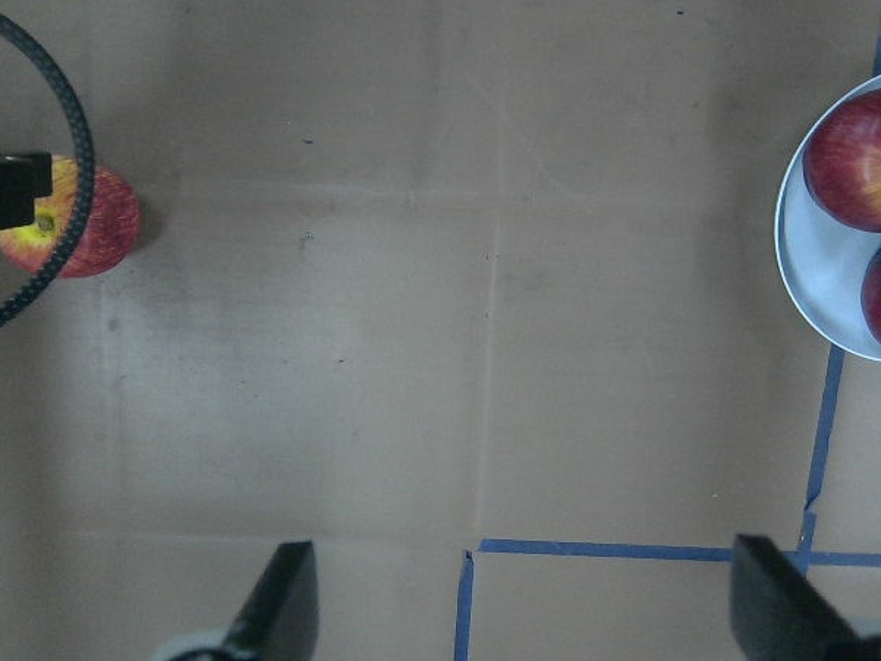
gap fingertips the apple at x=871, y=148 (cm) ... 31.5
